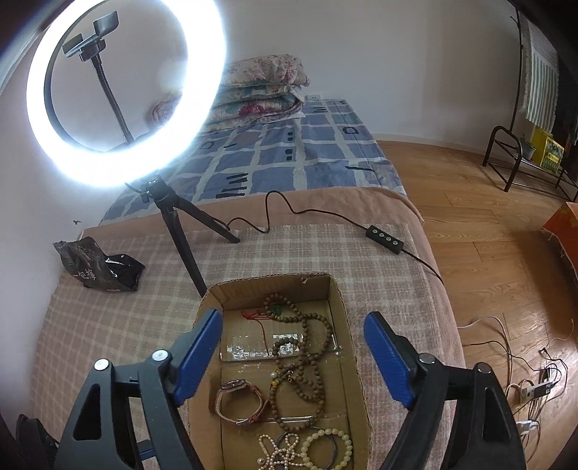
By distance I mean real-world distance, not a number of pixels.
The point at (136, 245) and the point at (127, 368): distance? Tell me briefly.
Answer:
About 0.491 m, straight-line.
Tell me whether the point at (136, 245) is closer to the camera than the point at (106, 276). Yes or no?
Answer:
no
Who's closer to the camera, the point at (242, 261) or the point at (127, 368)? Answer in a sentence.
Answer:
The point at (127, 368) is closest.
how far apart the point at (281, 237) and the point at (106, 276)
Tell me briefly.
Answer:
Around 0.355 m.
What's the depth to the point at (353, 236)? Tell me briefly.
Answer:
0.376 m from the camera.
how far is the point at (242, 261) from the point at (353, 236) in real life
Tell me briefly.
Answer:
Just about 0.196 m.
nearer the camera? the point at (389, 85) or the point at (281, 237)
Tell me briefly.
Answer:
Should be the point at (281, 237).
